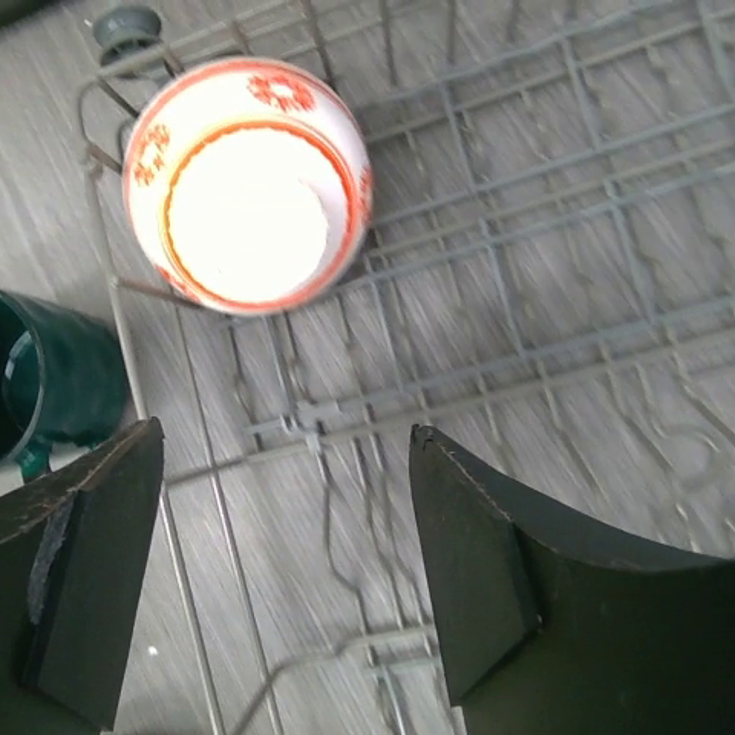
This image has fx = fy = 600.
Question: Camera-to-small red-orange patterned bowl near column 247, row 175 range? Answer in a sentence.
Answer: I'd say 21.9cm.

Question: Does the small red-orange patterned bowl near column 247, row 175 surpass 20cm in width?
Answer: No

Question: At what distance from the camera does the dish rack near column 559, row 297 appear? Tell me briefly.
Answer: About 28.7cm from the camera.

